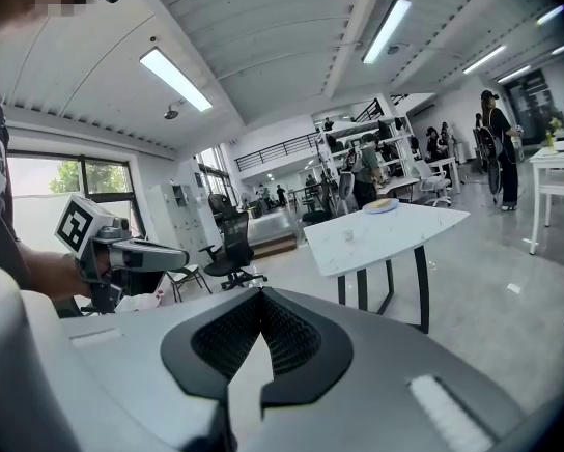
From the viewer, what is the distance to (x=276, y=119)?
2.913 metres

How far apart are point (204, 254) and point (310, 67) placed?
3.973 meters

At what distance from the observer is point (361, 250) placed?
1.922 feet

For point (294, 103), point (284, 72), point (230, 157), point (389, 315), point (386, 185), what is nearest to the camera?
point (389, 315)

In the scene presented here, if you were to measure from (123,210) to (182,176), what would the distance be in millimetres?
1817

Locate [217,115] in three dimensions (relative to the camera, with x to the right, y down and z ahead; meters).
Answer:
(-1.222, -2.130, 2.426)

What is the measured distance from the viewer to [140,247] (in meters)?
0.156

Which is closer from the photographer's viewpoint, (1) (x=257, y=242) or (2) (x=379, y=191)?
(2) (x=379, y=191)

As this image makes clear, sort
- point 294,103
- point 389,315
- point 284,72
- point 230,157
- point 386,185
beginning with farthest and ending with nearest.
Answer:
point 230,157 > point 294,103 > point 386,185 > point 284,72 > point 389,315

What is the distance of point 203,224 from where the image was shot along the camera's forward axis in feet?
10.478

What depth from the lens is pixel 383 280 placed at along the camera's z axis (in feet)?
4.488

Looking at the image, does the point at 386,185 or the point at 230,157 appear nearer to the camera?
the point at 386,185

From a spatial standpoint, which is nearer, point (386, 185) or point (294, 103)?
point (386, 185)

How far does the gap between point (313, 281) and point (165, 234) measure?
2438 millimetres

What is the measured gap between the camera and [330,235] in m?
0.857

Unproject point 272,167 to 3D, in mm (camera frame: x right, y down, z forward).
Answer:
(-301, -1907, 4857)

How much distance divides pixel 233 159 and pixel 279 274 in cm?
431.9

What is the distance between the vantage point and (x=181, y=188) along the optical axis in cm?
254.0

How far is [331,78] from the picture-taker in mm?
2137

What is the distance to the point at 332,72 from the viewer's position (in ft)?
6.519

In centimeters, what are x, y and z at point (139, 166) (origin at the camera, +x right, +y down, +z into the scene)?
(-259.6, -105.1, 205.4)

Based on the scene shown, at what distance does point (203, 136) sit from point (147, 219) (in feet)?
7.252

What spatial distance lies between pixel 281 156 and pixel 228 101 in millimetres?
2985
